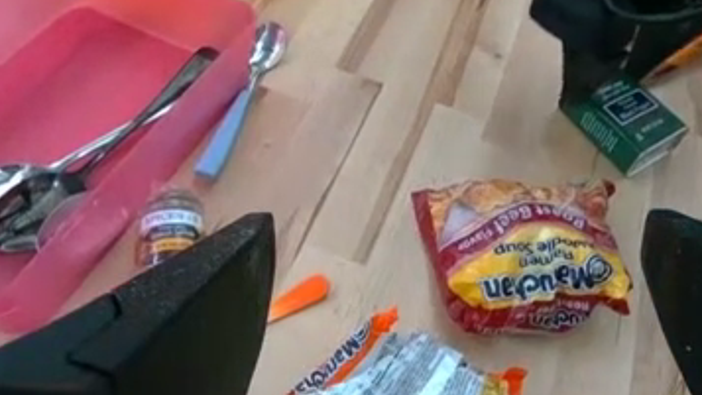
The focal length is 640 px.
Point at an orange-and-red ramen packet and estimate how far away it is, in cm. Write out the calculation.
Position in the image: (518, 236)
Endpoints: (431, 258), (617, 253)
Size in pixels = sqrt((617 - 431)^2 + (258 - 253)^2) = 186 px
Real size: about 11.4 cm
Distance = focal length * real size / size in pixels = 640 * 11.4 / 186 = 39.2 cm
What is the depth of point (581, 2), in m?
0.409
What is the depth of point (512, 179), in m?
0.472
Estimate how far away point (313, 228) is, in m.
0.424
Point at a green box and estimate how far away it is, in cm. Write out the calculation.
Position in the image: (630, 126)
Endpoints: (597, 147), (650, 94)
Size in pixels = sqrt((650 - 597)^2 + (147 - 94)^2) = 75 px
Real size: about 6.0 cm
Distance = focal length * real size / size in pixels = 640 * 6.0 / 75 = 51.2 cm
